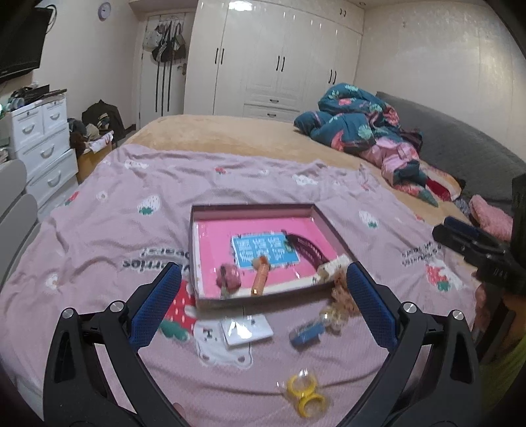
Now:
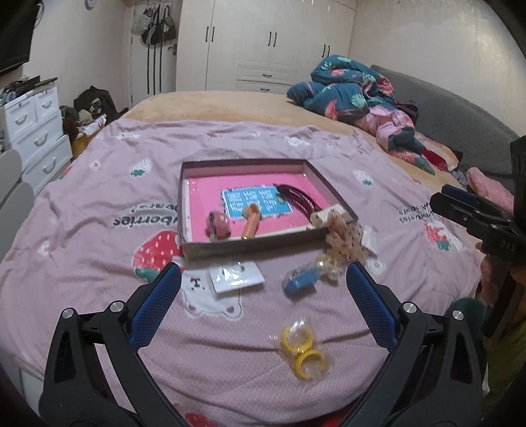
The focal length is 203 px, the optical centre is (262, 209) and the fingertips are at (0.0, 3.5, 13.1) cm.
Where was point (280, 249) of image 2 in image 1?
[288, 300]
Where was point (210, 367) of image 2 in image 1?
[223, 408]
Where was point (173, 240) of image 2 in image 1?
[184, 289]
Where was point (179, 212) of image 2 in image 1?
[190, 259]
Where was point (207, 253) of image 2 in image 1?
[219, 306]
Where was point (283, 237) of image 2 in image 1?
[291, 292]
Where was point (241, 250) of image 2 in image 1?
[251, 302]
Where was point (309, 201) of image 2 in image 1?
[316, 251]
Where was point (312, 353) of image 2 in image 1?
[314, 396]
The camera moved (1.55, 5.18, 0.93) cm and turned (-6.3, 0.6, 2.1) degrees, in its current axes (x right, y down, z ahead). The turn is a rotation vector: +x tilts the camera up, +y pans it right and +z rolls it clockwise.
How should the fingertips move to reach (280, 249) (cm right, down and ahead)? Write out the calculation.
In image 1: (288, 300)
Lens distortion: too large to triangulate
Depth by eye ≈ 31.2 cm
Right of the camera = (x - centre x) × depth / focal length = (280 - 262) × 31.2 / 203 = 2.8 cm
Down from the camera = (y - centre y) × depth / focal length = (249 - 209) × 31.2 / 203 = 6.1 cm
Offset = (right, down, depth) - fingertips = (2.8, 6.1, 31.2) - (0.0, 3.5, 13.1) = (2.8, 2.6, 18.1) cm
If I closed now, would that point be between the fingertips? no
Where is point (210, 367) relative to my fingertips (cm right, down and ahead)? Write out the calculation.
In image 1: (223, 408)
Lens distortion: significant, but it mostly cancels in the depth
Without the rotation = (223, 408) rotated by (6.3, -0.6, -2.1) degrees = (231, 370)
Shift in x = 231 - 210 = 21 px
Pixels from centre = 231 - 262 = -31 px
Depth = (focal length × move right - pixels from centre × move ahead) / shift = (203 × 1.55 - (-31) × 0.93) / 21 = (314.65 - (-28.83)) / 21 = 343.48 / 21 = 16.4 cm
Right of the camera ≈ -5.6 cm
Down from the camera ≈ 17.0 cm
Offset = (right, down, depth) - fingertips = (-5.6, 17.0, 16.4) - (0.0, 3.5, 13.1) = (-5.6, 13.5, 3.3) cm
If I closed now, would that point be between the fingertips? no
